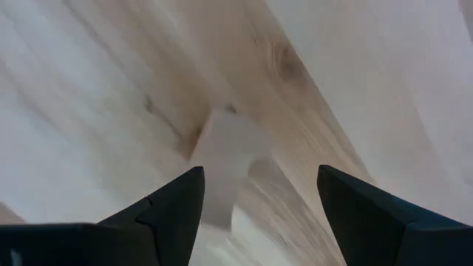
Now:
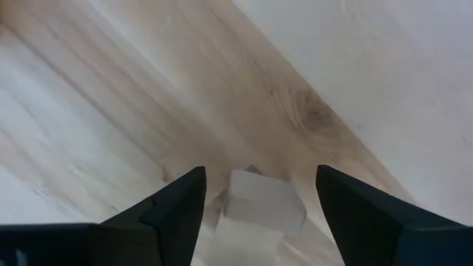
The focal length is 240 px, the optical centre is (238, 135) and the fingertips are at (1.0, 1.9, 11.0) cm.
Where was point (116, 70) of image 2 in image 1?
out of view
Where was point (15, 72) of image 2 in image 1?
out of view
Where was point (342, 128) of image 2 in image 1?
[309, 82]
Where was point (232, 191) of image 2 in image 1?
[208, 133]
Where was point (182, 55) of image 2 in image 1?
out of view
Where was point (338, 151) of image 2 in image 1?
[303, 102]
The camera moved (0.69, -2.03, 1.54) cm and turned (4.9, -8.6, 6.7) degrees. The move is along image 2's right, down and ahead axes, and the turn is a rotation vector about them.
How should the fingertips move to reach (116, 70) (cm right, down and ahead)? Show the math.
Match in image 1: out of view, so can't triangulate
Estimated depth ≈ 11.0 cm
Right of the camera = (x − centre x) × depth ÷ focal length = (116 − 238) × 11.0 ÷ 240 = -5.6 cm
Down from the camera = (y − centre y) × depth ÷ focal length = (70 − 135) × 11.0 ÷ 240 = -3.0 cm
From the fingertips = (right, down, depth) − fingertips = (-5.6, -3.0, 11.0) − (1.0, 1.9, 11.0) = (-6.6, -4.9, 0.0) cm
If I closed now, would that point be between the fingertips? no
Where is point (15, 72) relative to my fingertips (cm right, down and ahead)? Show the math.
Match in image 1: out of view, so can't triangulate
Estimated depth ≈ 11.1 cm
Right of the camera ≈ -10.5 cm
Down from the camera ≈ -2.9 cm
From the fingertips = (right, down, depth) − fingertips = (-10.5, -2.9, 11.1) − (1.0, 1.9, 11.0) = (-11.5, -4.8, 0.1) cm
If I closed now, would that point be between the fingertips? no
